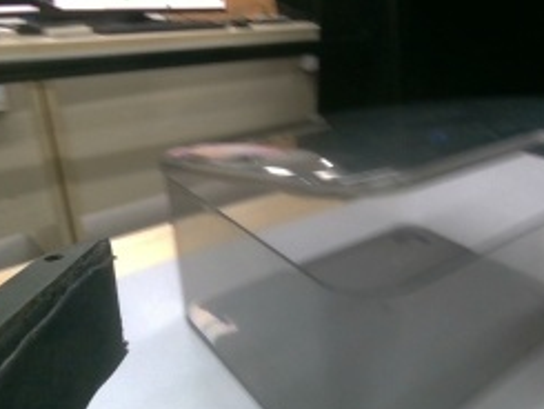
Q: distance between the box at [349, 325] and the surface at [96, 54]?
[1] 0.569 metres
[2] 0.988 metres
2
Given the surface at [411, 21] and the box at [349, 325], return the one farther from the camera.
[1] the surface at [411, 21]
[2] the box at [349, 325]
1
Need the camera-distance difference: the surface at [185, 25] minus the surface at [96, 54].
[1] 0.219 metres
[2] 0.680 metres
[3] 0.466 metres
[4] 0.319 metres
2
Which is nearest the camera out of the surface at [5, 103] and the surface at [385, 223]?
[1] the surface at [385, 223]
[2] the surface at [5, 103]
1
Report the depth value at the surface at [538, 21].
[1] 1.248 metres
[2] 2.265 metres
1
